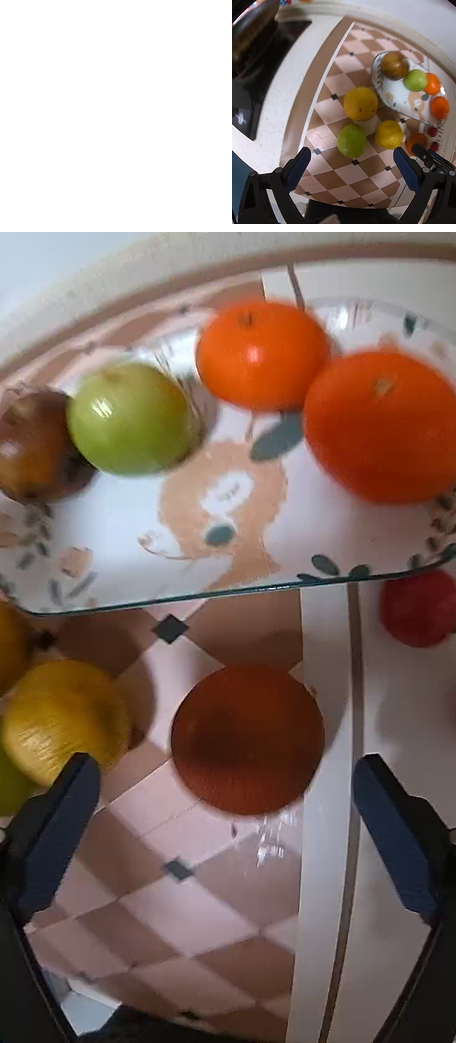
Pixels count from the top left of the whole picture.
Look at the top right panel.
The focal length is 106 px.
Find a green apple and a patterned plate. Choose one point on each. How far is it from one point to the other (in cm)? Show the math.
Green apple: pixel (351, 140), depth ≈ 17.0 cm
Patterned plate: pixel (376, 82), depth ≈ 21.2 cm
Offset across the image ≈ 12.3 cm
Depth offset = 21.2 - 17.0 = 4.2 cm
Distance = √(offset across the image² + depth offset²) = √(12.3² + 4.2²) = 13.0 cm
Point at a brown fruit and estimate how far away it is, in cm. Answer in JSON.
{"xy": [394, 65], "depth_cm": 17.7}
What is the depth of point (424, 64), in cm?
26.3
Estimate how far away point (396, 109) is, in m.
0.203
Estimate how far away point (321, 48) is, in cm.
22.2
